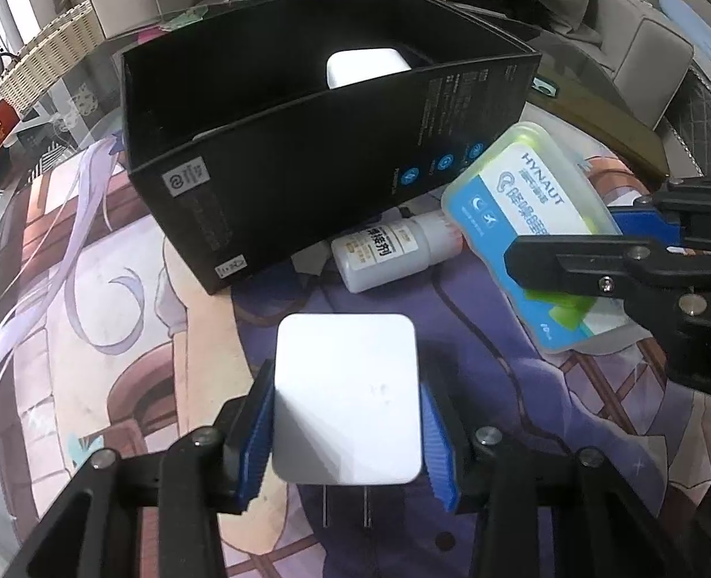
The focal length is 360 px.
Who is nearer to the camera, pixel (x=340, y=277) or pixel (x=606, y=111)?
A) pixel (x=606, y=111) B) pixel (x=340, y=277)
B
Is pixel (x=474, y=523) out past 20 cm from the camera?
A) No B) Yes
A
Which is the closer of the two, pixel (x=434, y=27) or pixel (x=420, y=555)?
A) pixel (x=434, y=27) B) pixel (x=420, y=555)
B
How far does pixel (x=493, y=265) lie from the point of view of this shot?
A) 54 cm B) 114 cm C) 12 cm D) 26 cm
C
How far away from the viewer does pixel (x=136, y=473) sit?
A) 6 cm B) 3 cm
A
